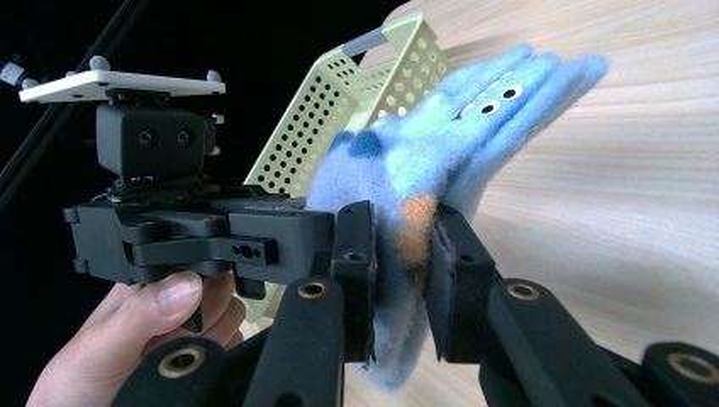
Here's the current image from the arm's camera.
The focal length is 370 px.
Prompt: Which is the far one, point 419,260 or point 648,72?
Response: point 648,72

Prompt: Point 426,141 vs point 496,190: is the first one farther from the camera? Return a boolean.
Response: false

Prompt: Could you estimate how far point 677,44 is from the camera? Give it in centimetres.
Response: approximately 22.3 cm

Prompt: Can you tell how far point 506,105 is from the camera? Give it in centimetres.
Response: approximately 10.2 cm

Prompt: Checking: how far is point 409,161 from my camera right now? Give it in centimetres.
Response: approximately 10.4 cm

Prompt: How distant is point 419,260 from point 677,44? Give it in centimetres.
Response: approximately 24.6 cm

